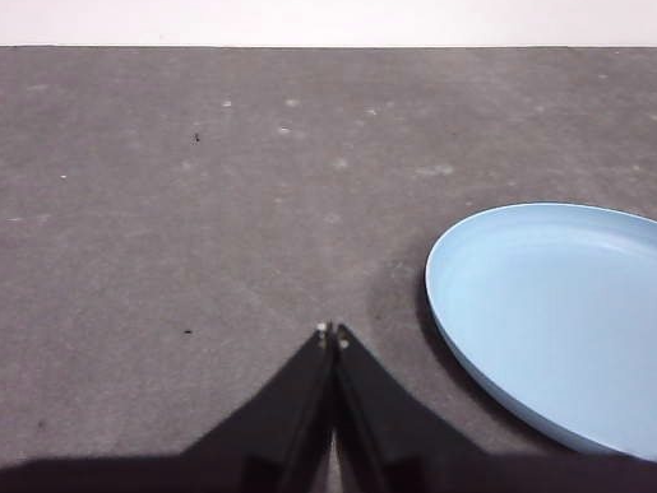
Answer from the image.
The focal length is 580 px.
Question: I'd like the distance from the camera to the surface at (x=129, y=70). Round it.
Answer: 65cm.

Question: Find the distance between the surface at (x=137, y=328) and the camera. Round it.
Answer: 30cm.

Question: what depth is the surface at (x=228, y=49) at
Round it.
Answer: 74cm.

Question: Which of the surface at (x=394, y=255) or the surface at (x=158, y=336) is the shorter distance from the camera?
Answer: The surface at (x=158, y=336).

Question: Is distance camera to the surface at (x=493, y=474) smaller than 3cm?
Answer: No.

